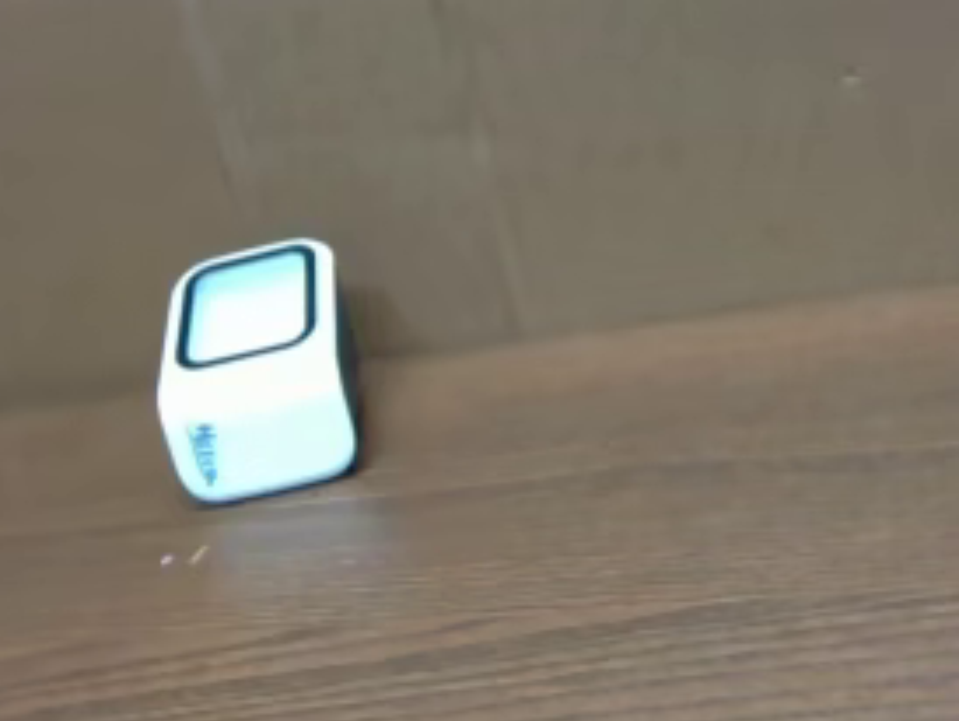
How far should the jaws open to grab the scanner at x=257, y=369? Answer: About 9.1cm
